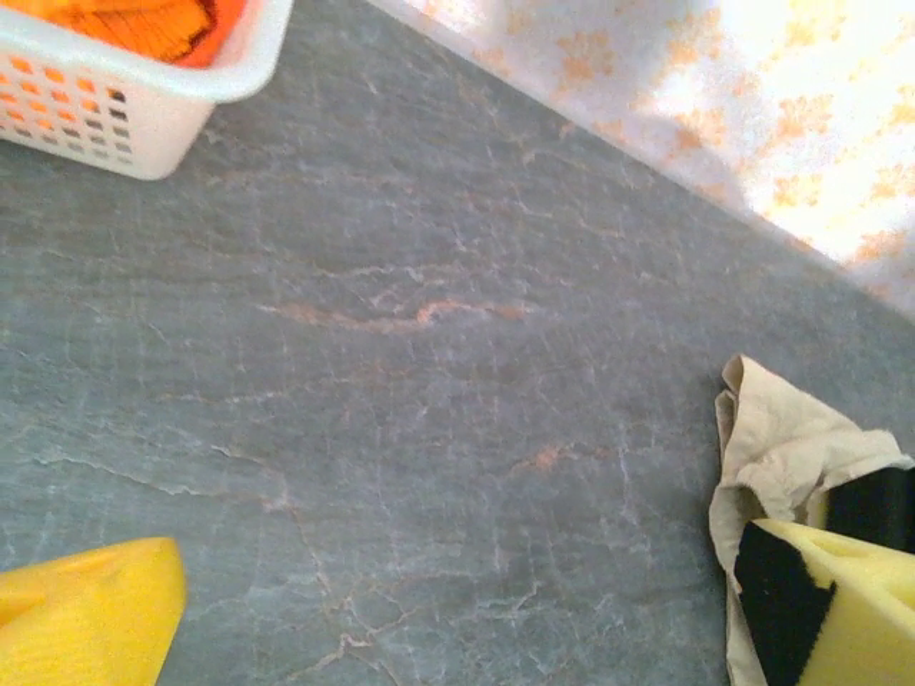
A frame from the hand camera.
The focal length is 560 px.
Q: In the picture, would the basket at pixel x=129, y=100 be moved right or left to get to the beige shorts at pixel x=779, y=458?
A: Right.
Q: From the camera's point of view, does the basket at pixel x=129, y=100 need to move closer or farther to get to the beige shorts at pixel x=779, y=458?
A: Farther.
Q: So the gripper's too far from the basket at pixel x=129, y=100 — which way should it move in the image, up or down?
A: Up.
